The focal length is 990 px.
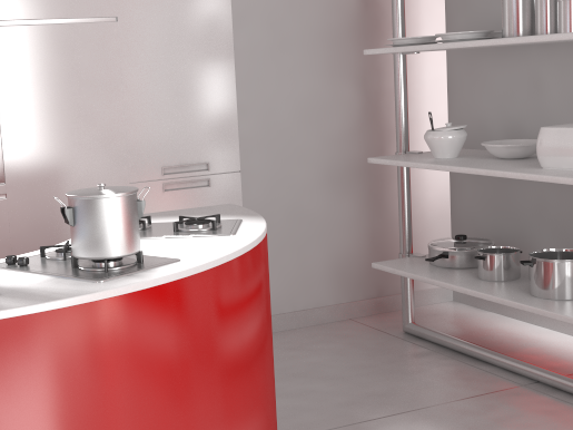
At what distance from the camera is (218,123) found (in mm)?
4940

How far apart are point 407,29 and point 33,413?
3733 millimetres

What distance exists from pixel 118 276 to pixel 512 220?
279cm

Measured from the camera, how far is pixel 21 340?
216 centimetres

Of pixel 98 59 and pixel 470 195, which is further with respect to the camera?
pixel 470 195

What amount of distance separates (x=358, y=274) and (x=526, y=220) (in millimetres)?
1081

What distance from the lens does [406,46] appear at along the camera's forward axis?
437 centimetres

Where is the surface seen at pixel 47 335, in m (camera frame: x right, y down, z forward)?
(-0.54, 0.27, 2.20)

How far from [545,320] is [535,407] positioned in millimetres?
1185

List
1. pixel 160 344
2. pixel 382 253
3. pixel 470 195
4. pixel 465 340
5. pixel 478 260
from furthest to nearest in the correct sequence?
1. pixel 382 253
2. pixel 470 195
3. pixel 465 340
4. pixel 478 260
5. pixel 160 344

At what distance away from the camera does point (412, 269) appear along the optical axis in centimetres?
464

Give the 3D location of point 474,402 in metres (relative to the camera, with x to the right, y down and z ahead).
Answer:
(0.75, 0.75, 4.03)

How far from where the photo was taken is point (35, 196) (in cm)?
454

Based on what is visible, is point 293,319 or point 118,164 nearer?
point 118,164

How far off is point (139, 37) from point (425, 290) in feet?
7.10

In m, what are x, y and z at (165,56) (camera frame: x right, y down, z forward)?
(-0.59, -0.77, 4.76)

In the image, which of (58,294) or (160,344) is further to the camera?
(160,344)

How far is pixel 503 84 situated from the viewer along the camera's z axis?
472 centimetres

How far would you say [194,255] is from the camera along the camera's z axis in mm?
2672

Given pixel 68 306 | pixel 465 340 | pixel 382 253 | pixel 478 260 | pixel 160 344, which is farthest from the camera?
pixel 382 253

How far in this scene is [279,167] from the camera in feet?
16.8

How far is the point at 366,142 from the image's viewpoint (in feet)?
17.6

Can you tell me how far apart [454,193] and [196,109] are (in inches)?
54.9
